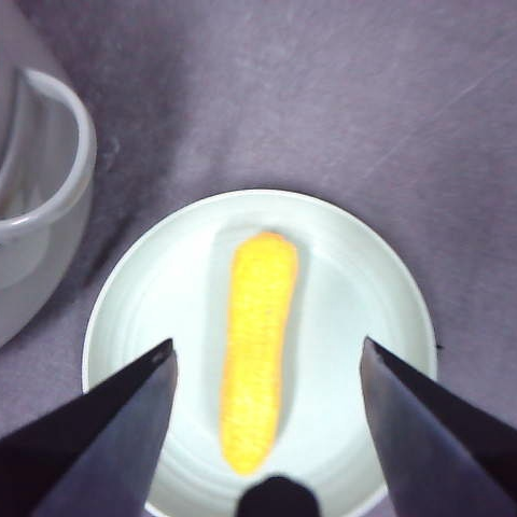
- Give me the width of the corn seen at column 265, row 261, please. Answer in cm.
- ~3.0cm
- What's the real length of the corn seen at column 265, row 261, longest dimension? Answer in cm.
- ~13.4cm
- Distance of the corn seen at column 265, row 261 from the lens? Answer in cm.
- ~27.5cm
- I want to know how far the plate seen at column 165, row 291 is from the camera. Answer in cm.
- ~30.3cm
